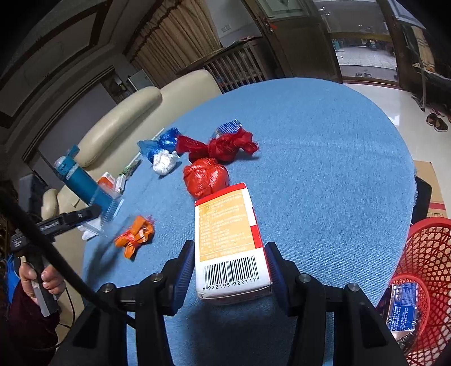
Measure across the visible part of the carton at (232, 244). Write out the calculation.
True span ~ 4.4 cm
Edge pixels: (194, 252), (261, 238)
Span in pixels = sqrt((261 - 194)**2 + (252 - 238)**2) = 68 px
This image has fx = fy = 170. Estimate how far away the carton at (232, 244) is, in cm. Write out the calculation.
Distance = focal length * true span / span in pixels = 170 * 4.4 / 68 = 11.0 cm
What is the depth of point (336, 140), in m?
0.19
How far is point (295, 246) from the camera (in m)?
0.14
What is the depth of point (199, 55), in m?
2.25
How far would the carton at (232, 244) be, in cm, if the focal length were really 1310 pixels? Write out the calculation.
Distance = focal length * true span / span in pixels = 1310 * 4.4 / 68 = 84.8 cm
